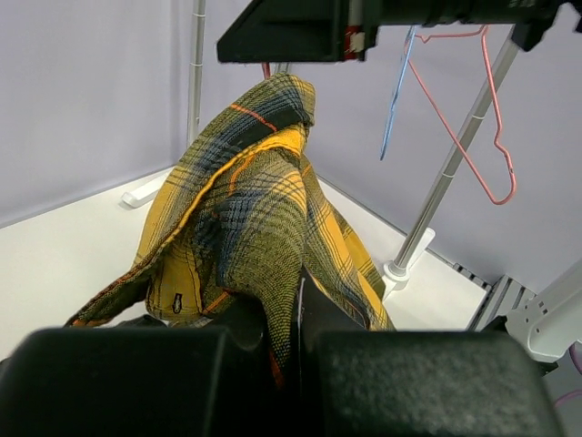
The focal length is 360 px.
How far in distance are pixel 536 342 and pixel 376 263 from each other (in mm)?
329

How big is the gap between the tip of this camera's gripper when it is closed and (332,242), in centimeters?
6.5

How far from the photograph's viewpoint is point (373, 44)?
0.215 m

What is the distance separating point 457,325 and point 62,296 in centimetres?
68.8

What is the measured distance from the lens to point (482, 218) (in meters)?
0.777

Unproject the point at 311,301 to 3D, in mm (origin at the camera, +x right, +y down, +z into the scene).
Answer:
(5, 22, 96)

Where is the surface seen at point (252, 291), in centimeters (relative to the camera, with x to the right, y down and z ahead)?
(-1.2, 2.0, 10.2)

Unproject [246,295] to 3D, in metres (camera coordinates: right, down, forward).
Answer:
(-0.013, 0.021, 0.101)

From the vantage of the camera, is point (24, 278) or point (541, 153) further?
point (541, 153)

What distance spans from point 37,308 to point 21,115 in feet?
1.014

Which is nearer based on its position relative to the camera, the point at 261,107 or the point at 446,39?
the point at 261,107

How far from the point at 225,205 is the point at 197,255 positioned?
0.079ft

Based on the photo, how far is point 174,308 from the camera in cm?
14.1

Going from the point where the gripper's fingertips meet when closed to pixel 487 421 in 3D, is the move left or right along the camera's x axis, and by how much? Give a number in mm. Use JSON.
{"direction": "right", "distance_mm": 18}

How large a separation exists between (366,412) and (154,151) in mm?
864

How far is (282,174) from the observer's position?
12.8 centimetres

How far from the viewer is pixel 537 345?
0.447 meters

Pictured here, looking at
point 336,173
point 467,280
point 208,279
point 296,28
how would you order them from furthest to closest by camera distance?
point 336,173 → point 467,280 → point 296,28 → point 208,279

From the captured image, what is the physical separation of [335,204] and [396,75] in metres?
0.320

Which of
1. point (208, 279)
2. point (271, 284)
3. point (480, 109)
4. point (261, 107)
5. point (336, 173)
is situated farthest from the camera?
point (336, 173)

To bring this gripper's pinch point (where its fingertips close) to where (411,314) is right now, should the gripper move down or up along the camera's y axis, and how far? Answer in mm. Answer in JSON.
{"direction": "down", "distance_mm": 154}

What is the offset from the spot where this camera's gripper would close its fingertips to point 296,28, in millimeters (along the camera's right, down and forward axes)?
(5, -139, 69)

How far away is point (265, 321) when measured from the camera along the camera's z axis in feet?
0.271

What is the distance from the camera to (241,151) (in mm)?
142

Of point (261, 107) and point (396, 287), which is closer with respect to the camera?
point (261, 107)

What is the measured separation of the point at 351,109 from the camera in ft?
2.874

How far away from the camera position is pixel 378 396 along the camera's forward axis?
0.101 ft
